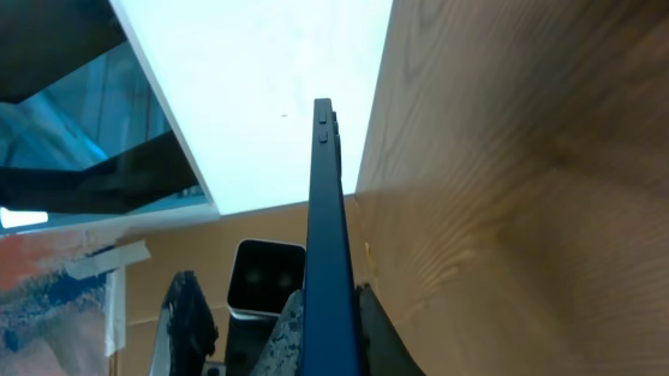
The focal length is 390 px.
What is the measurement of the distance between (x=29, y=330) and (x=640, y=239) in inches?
42.13

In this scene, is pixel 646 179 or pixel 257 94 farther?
pixel 257 94

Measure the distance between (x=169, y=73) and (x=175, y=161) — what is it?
0.28 m

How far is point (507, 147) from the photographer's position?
333 mm

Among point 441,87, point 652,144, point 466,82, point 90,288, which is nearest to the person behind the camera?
point 652,144

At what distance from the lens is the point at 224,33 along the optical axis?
0.52 m

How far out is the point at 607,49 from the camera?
0.23 meters

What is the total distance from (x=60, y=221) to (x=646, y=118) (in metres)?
1.11

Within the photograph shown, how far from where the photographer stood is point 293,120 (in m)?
0.71

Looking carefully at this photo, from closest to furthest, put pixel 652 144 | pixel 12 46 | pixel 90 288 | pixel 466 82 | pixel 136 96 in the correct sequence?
pixel 652 144, pixel 466 82, pixel 12 46, pixel 136 96, pixel 90 288

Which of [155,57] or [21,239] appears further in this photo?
[21,239]

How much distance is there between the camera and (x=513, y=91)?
313mm

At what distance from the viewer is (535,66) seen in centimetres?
28.4

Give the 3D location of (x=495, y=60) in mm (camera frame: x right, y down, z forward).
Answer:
(135, -107, 330)

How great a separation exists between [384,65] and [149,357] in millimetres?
759

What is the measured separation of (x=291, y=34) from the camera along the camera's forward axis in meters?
0.55

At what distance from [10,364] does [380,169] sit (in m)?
0.87

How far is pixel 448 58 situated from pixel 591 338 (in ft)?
0.92

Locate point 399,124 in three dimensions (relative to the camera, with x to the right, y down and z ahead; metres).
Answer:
(0.098, -0.096, 0.592)

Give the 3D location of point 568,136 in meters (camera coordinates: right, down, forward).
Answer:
(0.156, -0.035, 0.264)

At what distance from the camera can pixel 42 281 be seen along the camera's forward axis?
2.847 ft

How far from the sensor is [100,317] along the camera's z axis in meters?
0.84

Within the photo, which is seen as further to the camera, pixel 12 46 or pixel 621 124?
pixel 12 46
